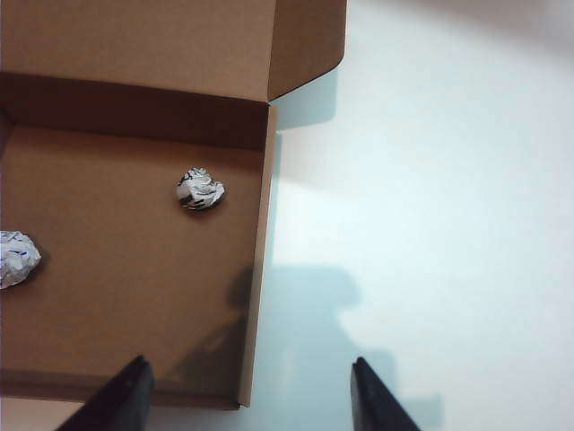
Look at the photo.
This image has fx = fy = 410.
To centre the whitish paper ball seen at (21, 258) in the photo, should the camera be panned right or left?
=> Left.
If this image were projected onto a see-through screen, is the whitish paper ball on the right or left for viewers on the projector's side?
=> Left.
